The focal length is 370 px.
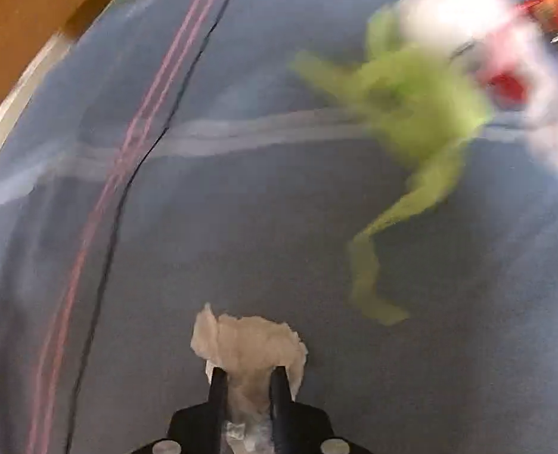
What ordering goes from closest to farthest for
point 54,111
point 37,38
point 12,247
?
point 12,247
point 54,111
point 37,38

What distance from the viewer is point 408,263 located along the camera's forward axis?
0.14m

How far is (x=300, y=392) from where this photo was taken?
13.3 cm

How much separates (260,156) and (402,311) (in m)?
0.11

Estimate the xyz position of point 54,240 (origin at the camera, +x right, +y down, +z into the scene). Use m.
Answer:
(-0.159, 0.004, 0.227)

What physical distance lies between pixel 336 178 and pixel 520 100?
0.348 ft

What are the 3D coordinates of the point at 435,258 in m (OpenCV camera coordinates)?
(0.065, 0.011, 0.142)

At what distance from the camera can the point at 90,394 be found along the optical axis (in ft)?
0.53

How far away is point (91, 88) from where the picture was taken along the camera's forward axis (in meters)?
0.32

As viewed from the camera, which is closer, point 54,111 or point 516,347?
point 516,347

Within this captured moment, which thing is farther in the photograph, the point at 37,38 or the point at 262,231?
the point at 37,38

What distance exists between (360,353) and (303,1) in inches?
11.11

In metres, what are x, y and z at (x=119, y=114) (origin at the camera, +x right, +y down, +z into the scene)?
(-0.129, -0.098, 0.276)

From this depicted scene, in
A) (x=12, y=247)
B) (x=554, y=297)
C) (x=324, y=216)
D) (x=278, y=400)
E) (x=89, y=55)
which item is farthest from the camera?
(x=89, y=55)

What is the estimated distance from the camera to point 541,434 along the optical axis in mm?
94

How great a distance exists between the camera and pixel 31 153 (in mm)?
307

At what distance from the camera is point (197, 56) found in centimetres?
28.0

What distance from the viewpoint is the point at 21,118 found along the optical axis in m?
0.39

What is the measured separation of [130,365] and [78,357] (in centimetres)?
4.2

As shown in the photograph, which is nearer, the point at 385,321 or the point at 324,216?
the point at 385,321

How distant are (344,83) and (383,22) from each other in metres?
0.06

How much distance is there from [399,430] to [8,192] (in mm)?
381

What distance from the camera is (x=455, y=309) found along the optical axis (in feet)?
0.42
